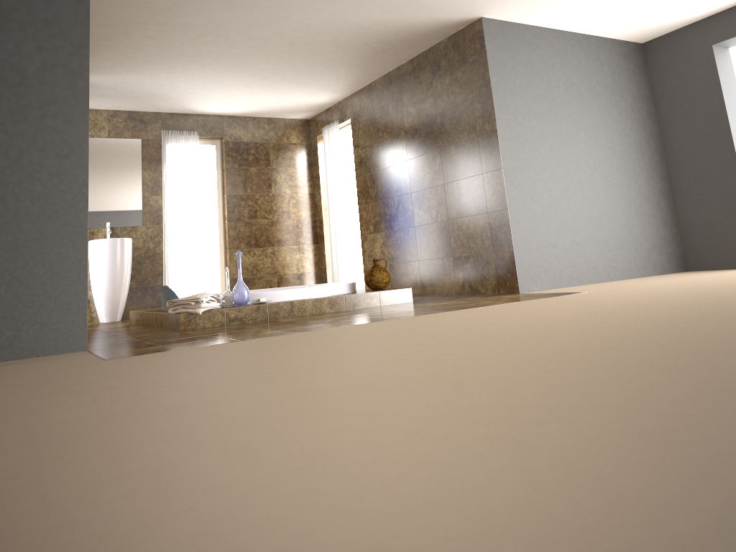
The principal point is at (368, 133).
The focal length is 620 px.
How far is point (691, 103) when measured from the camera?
6426mm

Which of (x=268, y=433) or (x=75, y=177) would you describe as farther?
(x=75, y=177)

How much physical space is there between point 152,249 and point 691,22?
6.54 m

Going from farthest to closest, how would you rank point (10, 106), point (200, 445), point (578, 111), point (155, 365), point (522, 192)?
point (578, 111) → point (522, 192) → point (10, 106) → point (155, 365) → point (200, 445)

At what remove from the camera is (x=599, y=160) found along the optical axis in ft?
20.1

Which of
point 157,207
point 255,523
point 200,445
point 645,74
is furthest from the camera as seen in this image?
point 157,207

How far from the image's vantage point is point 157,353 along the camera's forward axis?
3022 millimetres

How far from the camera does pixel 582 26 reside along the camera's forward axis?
624 centimetres

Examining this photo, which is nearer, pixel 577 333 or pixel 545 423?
pixel 545 423

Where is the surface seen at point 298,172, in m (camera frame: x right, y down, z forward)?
(-0.97, 0.55, 8.69)

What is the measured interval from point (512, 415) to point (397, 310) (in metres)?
3.33

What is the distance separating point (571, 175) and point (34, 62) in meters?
4.54

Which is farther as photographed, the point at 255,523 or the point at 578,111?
the point at 578,111

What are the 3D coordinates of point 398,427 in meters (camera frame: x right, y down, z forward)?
(0.06, 0.58, 1.22)

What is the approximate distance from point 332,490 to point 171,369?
1.72m

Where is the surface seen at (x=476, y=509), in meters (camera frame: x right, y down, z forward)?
(0.14, 0.47, 0.78)

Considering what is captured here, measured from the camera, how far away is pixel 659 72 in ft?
22.1

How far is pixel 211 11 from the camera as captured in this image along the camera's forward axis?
202 inches

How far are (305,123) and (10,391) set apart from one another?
6.80 metres

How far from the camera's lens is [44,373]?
104 inches

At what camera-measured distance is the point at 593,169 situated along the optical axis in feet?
19.8

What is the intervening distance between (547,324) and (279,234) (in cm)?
594

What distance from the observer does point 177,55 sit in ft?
19.8
